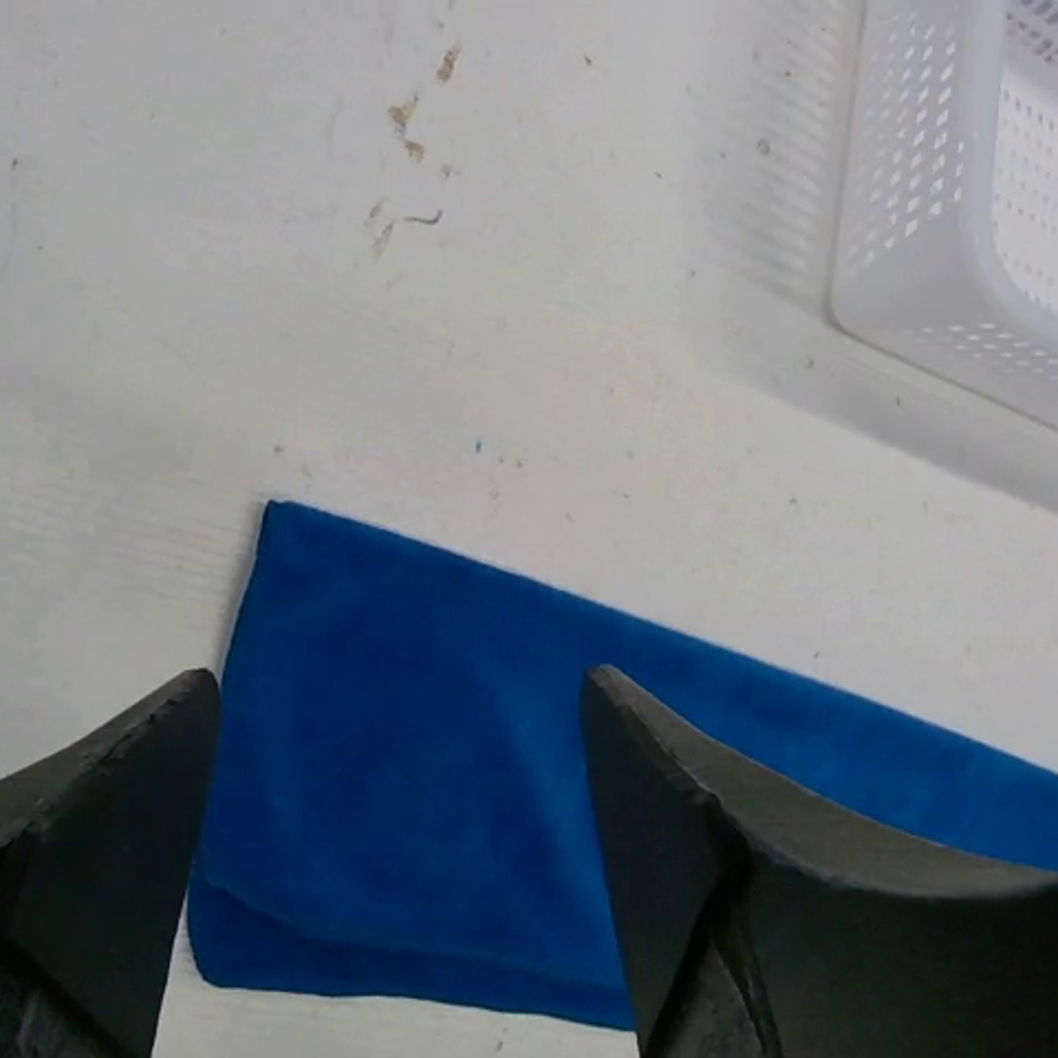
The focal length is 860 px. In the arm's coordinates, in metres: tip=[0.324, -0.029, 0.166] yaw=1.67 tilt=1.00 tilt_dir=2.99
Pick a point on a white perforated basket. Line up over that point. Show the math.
White perforated basket: pixel (966, 258)
Spot straight below the gripper: (253, 653)
Gap right in the picture ≈ 0.233 m
Gap up in the picture ≈ 0.142 m
Picture right, in the arm's axes = (cos(yaw), sin(yaw)) = (cos(1.67), sin(1.67)) = (-0.099, 0.995)
Picture up, in the arm's axes = (-sin(yaw), cos(yaw)) = (-0.995, -0.099)
Move = gap right × picture right + gap up × picture up = 0.233 × (-0.099, 0.995) + 0.142 × (-0.995, -0.099) = (-0.164, 0.218) m
Target = tip + move = (0.324, -0.029) + (-0.164, 0.218) = (0.160, 0.189) m
Distance to move = √((-0.164)² + 0.218²) = 0.273 m
Lined up to begin with (within 0.02 m)? 0.273 ≥ 0.02, so no
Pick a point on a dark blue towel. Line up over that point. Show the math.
Dark blue towel: pixel (402, 838)
Spot straight below the gripper: (253, 653)
Gap right in the picture ≈ 0.053 m
Gap up in the picture ≈ -0.065 m
Picture right, in the arm's axes = (cos(yaw), sin(yaw)) = (cos(1.67), sin(1.67)) = (-0.099, 0.995)
Picture up, in the arm's axes = (-sin(yaw), cos(yaw)) = (-0.995, -0.099)
Move = gap right × picture right + gap up × picture up = 0.053 × (-0.099, 0.995) + (-0.065) × (-0.995, -0.099) = (0.059, 0.059) m
Target = tip + move = (0.324, -0.029) + (0.059, 0.059) = (0.383, 0.030) m
Distance to move = √(0.059² + 0.059²) = 0.083 m
Lined up to begin with (within 0.02 m)? 0.083 ≥ 0.02, so no
